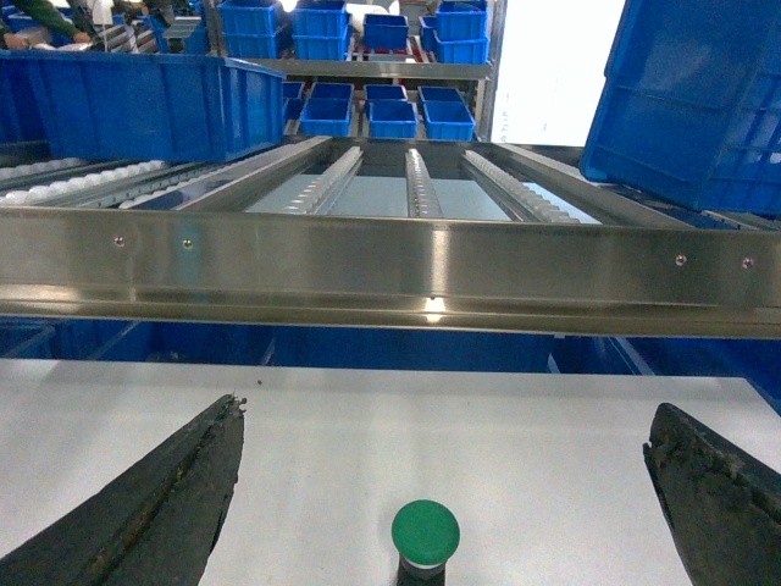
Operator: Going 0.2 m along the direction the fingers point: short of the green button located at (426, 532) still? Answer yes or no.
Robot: No
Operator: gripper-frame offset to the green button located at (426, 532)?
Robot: 0.005 m to the right, then 0.174 m down, then 0.092 m forward
